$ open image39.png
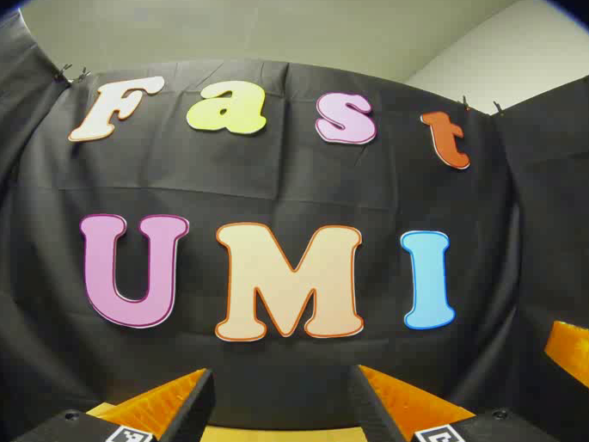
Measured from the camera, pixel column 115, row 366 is 48.8 cm away.
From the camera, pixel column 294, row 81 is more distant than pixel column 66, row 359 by 40.3 cm.
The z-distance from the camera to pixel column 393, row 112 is 84.1 cm.
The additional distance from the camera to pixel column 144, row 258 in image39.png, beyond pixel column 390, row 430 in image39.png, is 50.9 cm.
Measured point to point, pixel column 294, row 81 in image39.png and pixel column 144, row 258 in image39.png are 80.6 cm apart.
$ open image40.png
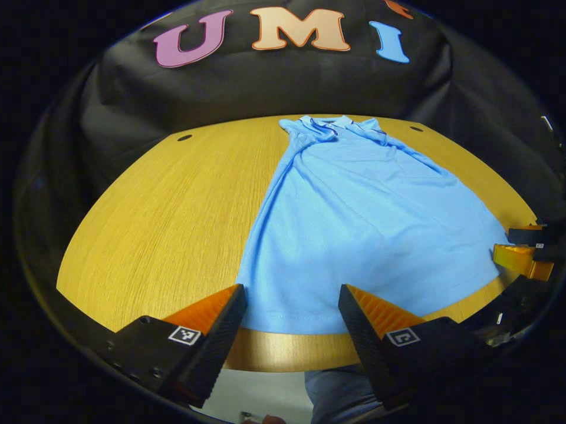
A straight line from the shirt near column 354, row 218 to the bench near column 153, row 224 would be 25.9 cm long.
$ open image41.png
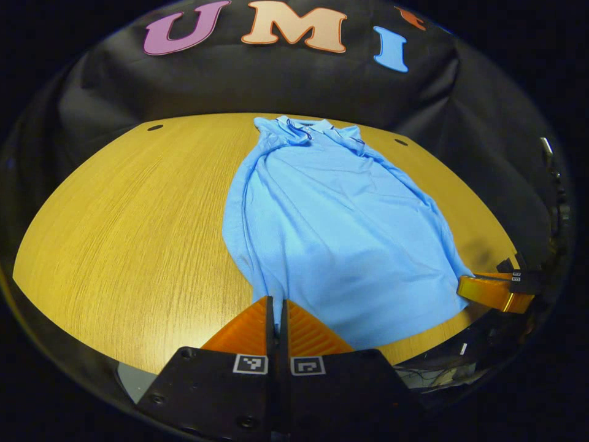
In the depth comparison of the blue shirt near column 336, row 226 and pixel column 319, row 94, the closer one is the blue shirt near column 336, row 226.
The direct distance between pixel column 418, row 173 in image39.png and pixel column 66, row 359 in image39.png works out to 117.3 cm.
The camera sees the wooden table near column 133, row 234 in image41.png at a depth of 16.5 cm.
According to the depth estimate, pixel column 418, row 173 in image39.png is 72.8 cm from the camera.
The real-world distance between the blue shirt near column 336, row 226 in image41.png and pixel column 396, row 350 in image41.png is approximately 15.9 cm.
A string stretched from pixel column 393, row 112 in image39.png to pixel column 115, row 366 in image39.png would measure 120.6 cm.
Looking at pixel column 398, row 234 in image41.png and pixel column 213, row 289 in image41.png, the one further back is pixel column 398, row 234 in image41.png.
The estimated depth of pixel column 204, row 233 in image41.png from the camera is 18.5 cm.
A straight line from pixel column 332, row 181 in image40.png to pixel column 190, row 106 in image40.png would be 65.0 cm long.
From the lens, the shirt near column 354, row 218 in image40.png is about 19.3 cm away.
